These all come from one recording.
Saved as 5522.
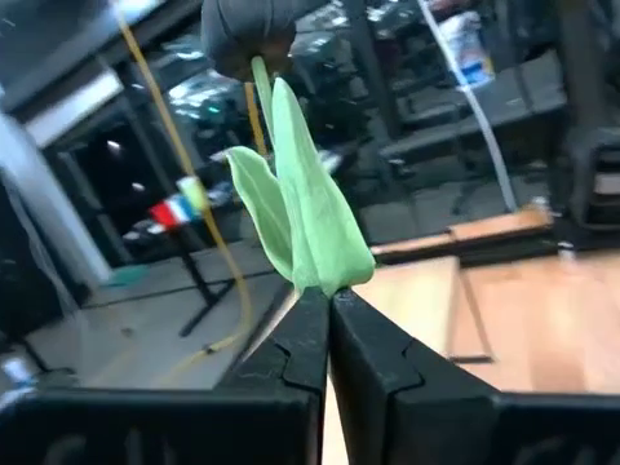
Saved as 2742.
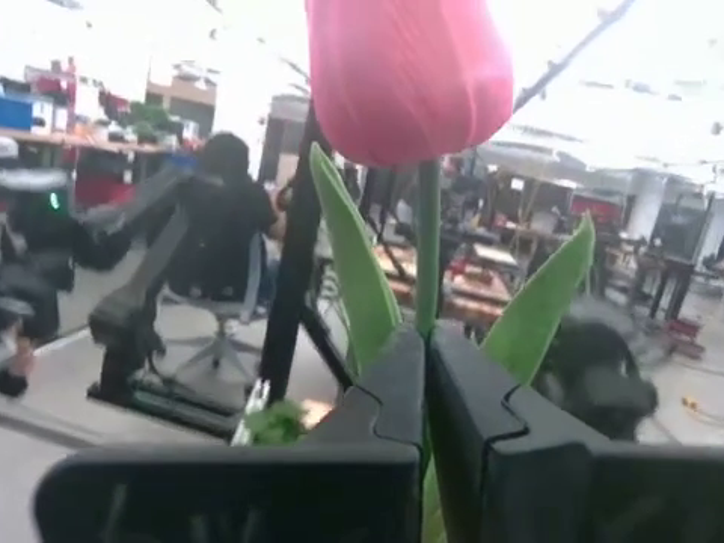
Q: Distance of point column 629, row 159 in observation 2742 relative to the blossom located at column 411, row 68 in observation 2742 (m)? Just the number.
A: 5.35
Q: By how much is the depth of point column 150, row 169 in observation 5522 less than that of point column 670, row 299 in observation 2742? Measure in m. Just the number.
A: 0.92
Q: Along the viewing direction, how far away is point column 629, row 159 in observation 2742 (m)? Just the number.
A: 4.65
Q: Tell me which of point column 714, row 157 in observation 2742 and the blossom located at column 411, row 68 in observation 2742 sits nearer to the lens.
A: blossom located at column 411, row 68 in observation 2742
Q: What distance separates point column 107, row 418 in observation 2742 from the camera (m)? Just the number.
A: 2.04
